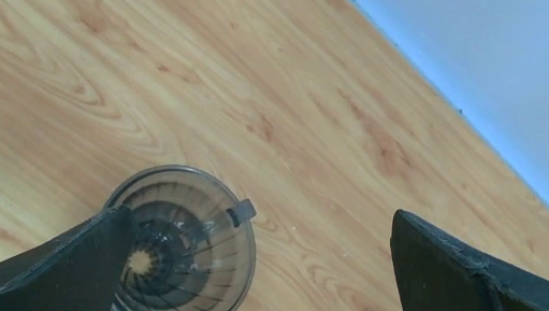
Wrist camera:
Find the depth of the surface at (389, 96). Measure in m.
0.579 m
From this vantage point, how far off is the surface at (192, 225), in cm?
32.8 cm
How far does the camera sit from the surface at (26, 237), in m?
0.309 m
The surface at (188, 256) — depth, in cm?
33.5 cm
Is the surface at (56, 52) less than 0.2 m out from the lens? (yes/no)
no
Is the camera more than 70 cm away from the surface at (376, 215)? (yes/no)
no
